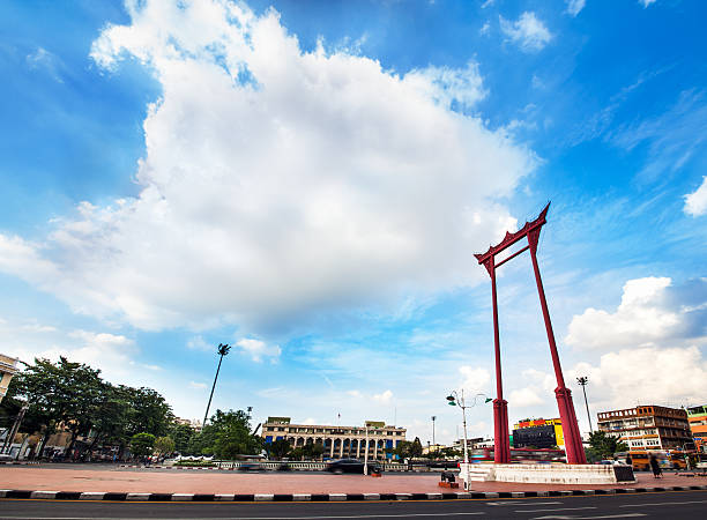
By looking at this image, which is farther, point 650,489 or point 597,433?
point 597,433

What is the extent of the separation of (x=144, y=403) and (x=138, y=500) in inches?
2323

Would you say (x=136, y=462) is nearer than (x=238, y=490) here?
No

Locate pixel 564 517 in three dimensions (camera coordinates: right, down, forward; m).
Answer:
(5.71, 6.96, 9.45)

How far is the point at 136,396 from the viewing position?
58.7 m

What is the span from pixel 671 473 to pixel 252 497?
54.5 metres

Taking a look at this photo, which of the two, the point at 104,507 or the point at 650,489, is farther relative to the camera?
the point at 650,489

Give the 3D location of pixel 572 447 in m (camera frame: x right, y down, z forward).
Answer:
(14.00, 12.01, 22.31)

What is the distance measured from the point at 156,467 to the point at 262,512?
34.4 metres

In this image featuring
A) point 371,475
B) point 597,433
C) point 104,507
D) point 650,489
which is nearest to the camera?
point 104,507

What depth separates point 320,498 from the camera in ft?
40.4

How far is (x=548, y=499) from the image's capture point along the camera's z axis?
14.7 metres

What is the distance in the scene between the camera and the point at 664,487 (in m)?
19.1

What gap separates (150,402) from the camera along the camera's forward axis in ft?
196

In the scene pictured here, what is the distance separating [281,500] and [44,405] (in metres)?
44.8

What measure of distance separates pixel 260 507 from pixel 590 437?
305 feet

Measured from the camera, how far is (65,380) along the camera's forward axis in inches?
1672

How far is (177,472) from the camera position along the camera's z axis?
26.6m

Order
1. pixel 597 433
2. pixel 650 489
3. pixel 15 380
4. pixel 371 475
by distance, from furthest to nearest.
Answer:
pixel 597 433, pixel 15 380, pixel 371 475, pixel 650 489

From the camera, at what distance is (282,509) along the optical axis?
392 inches

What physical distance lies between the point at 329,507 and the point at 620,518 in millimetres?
8148

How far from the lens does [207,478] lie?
19.8 meters

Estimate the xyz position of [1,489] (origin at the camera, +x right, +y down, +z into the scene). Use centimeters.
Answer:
(-1052, 686, 1044)
